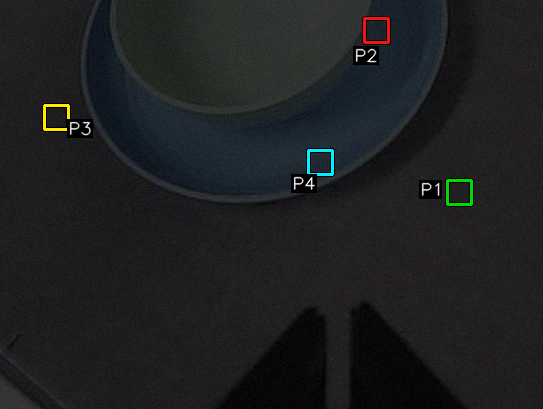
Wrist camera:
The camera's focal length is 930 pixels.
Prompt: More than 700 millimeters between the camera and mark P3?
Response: Nope.

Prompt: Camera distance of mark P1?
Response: Maybe 457 millimeters.

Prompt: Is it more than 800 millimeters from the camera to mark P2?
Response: Nope.

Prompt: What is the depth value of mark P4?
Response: Roughly 473 millimeters.

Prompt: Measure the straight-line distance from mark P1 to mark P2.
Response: Close to 102 millimeters.

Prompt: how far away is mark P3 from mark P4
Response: Around 159 millimeters.

